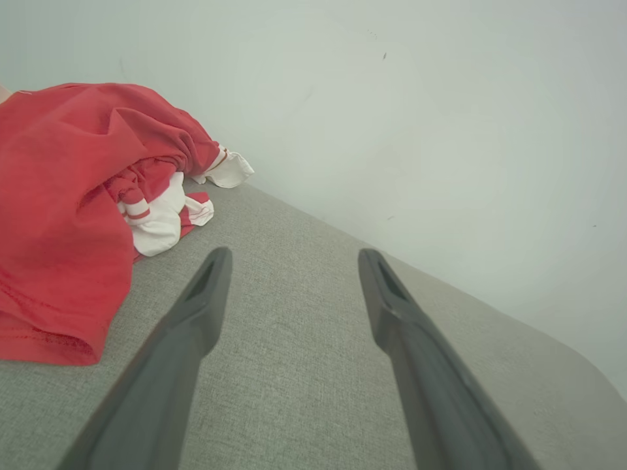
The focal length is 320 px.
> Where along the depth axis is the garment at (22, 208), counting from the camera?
Somewhere near 16 centimeters.
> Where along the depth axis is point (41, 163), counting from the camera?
Somewhere near 17 centimeters.
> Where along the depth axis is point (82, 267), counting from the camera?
Somewhere near 18 centimeters.
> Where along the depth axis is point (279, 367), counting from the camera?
Somewhere near 23 centimeters.
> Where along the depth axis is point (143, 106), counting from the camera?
Somewhere near 28 centimeters.
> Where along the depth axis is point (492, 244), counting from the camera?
Somewhere near 73 centimeters.
